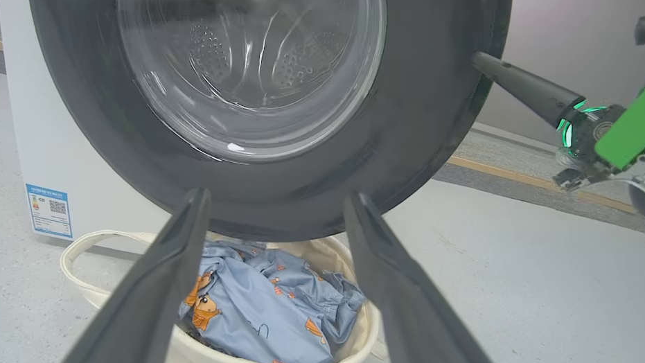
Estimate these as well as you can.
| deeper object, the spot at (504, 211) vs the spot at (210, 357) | spot at (504, 211) |
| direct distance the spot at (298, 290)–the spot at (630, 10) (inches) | 65 |
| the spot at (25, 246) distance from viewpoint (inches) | 23 |
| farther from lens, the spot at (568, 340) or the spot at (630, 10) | spot at (630, 10) |
